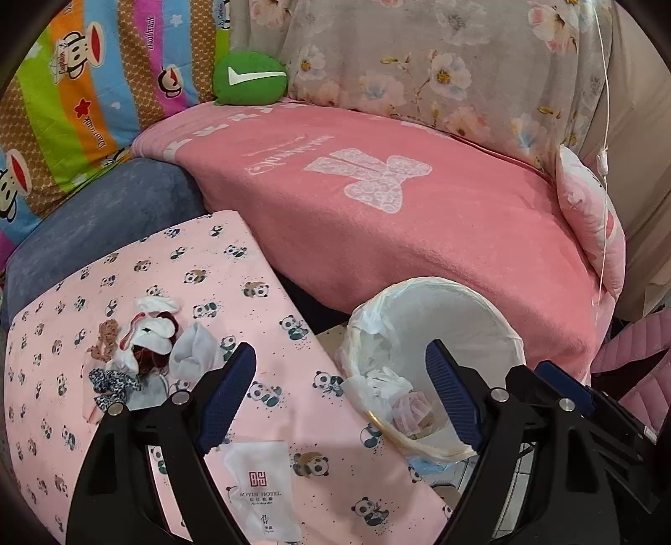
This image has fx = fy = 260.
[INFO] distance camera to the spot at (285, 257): 539 millimetres
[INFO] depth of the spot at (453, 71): 595 millimetres
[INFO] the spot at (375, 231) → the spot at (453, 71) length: 714 millimetres
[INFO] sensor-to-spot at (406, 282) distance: 341 millimetres
